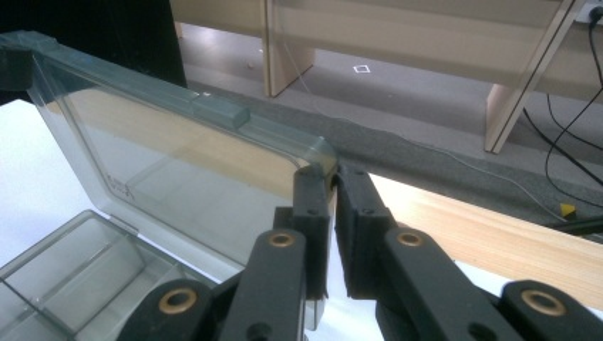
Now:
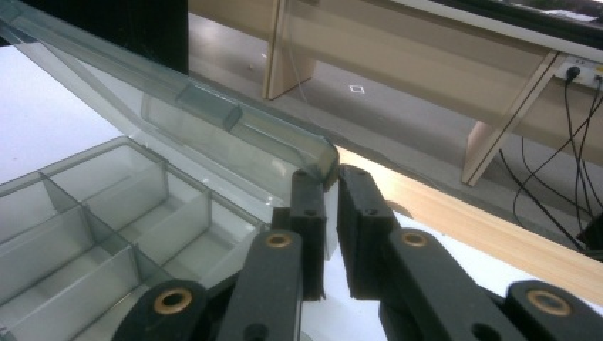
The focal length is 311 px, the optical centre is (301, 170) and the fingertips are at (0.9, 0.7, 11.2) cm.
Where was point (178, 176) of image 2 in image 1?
[148, 249]
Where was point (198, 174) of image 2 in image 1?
[169, 245]
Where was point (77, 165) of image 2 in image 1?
[37, 257]
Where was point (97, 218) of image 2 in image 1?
[58, 319]
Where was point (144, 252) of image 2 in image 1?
out of view
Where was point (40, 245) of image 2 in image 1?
out of view
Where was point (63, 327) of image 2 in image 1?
out of view
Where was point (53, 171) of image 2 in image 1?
[9, 270]
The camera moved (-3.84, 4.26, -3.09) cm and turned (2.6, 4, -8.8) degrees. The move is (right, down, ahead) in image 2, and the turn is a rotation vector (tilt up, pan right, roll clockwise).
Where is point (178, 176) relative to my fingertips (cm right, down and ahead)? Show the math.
Same point in image 1: (148, 249)
Lens distortion: small
Without the rotation = (148, 249) rotated by (-2.6, -4, 8.8) degrees = (106, 240)
Parallax in x = 106 - 178 = -72 px
Pixels from centre = 106 - 301 = -195 px
Depth = (focal length * move right - pixels from centre * move ahead) / parallax = (311 * (-3.84) - (-195) * (-3.09)) / (-72) = (-1194.24 - 602.55) / (-72) = -1796.79 / (-72) = 25.0 cm
Right of the camera = (x - centre x) * depth / focal length = (178 - 301) * 25.0 / 311 = -9.9 cm
Down from the camera = (y - centre y) * depth / focal length = (176 - 170) * 25.0 / 311 = 0.5 cm
From the fingertips = (right, down, depth) - fingertips = (-9.9, 0.5, 25.0) - (0.9, 0.7, 11.2) = (-10.8, -0.2, 13.8) cm
Is that point where the fingertips would close? no
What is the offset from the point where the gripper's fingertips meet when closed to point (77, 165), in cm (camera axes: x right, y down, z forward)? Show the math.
Same point in image 1: (37, 257)
Lens distortion: small
Without the rotation = (37, 257) rotated by (-2.6, -4, 8.8) degrees = (-19, 232)
Parallax in x = -19 - 77 = -96 px
Pixels from centre = -19 - 301 = -320 px
Depth = (focal length * move right - pixels from centre * move ahead) / parallax = (311 * (-3.84) - (-320) * (-3.09)) / (-96) = (-1194.24 - 988.8) / (-96) = -2183.04 / (-96) = 22.7 cm
Right of the camera ≈ -16.5 cm
Down from the camera ≈ -0.4 cm
From the fingertips = (right, down, depth) - fingertips = (-16.5, -0.4, 22.7) - (0.9, 0.7, 11.2) = (-17.4, -1.1, 11.5) cm
Is that point where the fingertips would close? no
